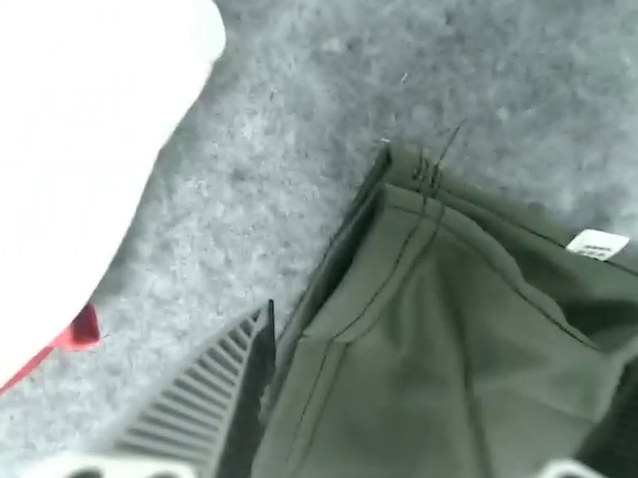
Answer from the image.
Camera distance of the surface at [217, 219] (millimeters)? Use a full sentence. The camera sees the surface at [217, 219] at a depth of 161 millimeters.
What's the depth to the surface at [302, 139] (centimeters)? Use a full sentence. In this image, the depth of the surface at [302, 139] is roughly 15.2 centimeters.
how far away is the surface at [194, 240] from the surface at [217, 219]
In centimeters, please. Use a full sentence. The 3D distance between the surface at [217, 219] and the surface at [194, 240] comes to 1.2 centimeters.
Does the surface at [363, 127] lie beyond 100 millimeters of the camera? Yes
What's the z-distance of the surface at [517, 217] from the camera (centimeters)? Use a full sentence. The depth of the surface at [517, 217] is 16.4 centimeters.
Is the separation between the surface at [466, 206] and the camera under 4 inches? No
